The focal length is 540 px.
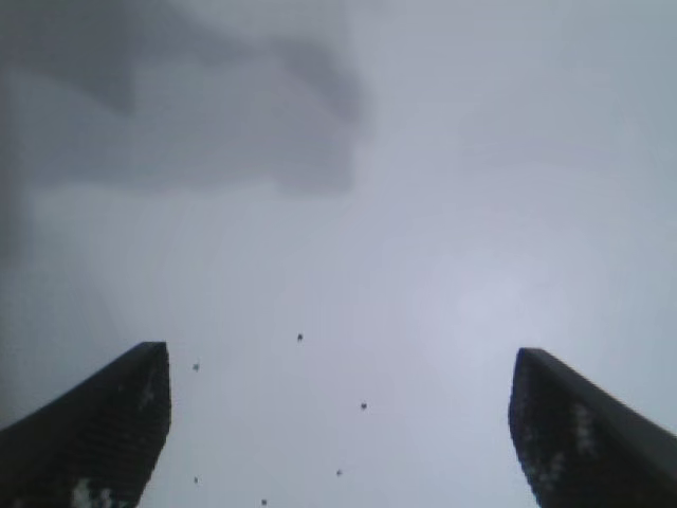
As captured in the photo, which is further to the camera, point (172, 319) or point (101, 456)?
point (172, 319)

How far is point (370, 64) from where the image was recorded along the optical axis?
220 millimetres

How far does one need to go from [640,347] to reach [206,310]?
192mm

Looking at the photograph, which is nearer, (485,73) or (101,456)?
(101,456)

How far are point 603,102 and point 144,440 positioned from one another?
208 mm

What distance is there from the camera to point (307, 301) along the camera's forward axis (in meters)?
0.24

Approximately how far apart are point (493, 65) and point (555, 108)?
0.03 metres

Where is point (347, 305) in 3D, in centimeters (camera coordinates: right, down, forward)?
(0.2, 2.8, 23.9)

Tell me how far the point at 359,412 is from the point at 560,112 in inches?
6.13

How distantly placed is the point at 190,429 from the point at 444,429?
0.12 meters

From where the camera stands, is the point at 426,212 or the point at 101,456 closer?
the point at 101,456

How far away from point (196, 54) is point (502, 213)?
142 mm

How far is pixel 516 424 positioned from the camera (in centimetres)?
11.9

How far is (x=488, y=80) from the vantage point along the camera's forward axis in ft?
0.72

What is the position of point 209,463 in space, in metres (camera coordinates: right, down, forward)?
(-0.061, 0.103, 0.254)

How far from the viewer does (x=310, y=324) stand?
0.788ft

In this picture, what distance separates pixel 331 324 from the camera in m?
0.24

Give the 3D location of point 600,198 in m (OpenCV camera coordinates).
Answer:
(0.108, -0.018, 0.229)

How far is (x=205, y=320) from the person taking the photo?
24.0 centimetres

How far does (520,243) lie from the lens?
0.23 meters

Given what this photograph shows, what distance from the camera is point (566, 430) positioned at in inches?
3.84
